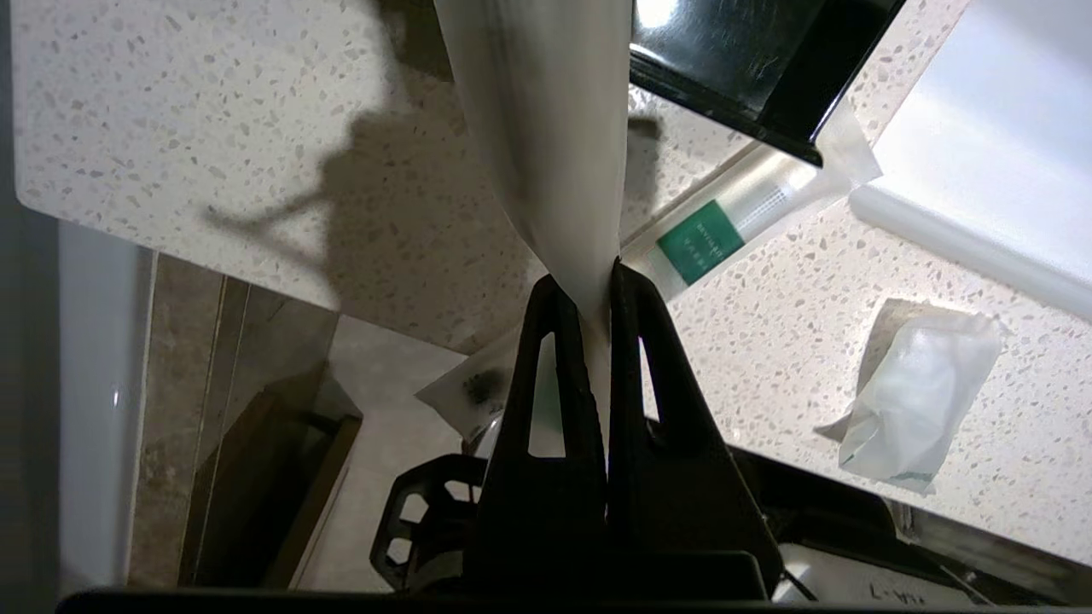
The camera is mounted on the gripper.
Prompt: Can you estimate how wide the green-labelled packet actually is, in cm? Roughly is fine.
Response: The green-labelled packet: about 3 cm.

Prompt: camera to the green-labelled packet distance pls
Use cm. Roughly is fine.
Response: The camera is 22 cm from the green-labelled packet.

